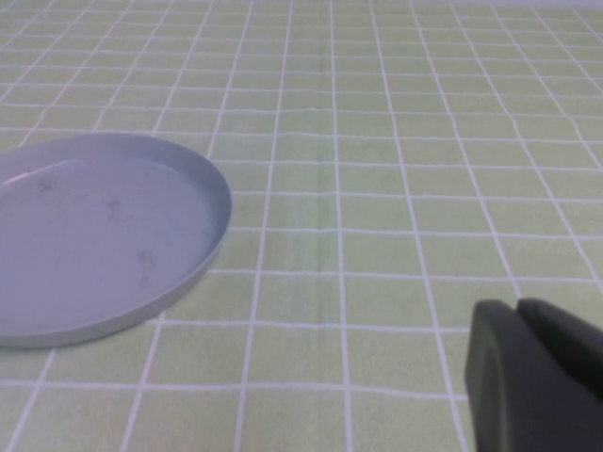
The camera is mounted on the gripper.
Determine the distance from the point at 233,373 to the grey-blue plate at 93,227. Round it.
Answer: 6 inches
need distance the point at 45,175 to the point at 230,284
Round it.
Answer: 7 inches
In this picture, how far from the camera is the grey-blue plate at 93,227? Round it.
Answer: 14 inches
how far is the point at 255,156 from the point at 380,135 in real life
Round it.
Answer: 4 inches
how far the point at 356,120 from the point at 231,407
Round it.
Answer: 12 inches
